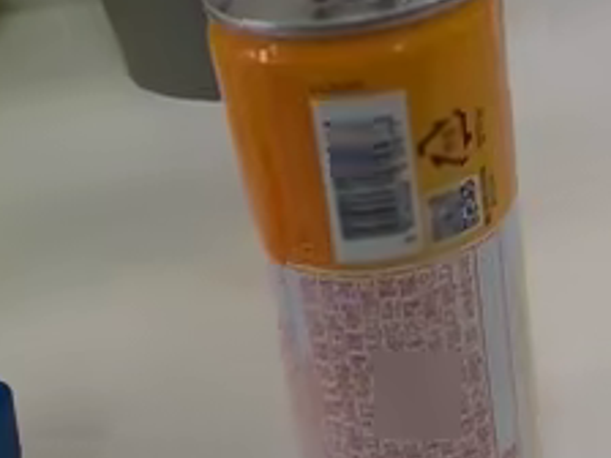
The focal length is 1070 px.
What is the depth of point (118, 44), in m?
0.55
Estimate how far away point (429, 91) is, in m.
0.17
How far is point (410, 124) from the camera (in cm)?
17.3
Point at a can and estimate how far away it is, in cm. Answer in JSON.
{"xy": [369, 118], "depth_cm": 17.1}
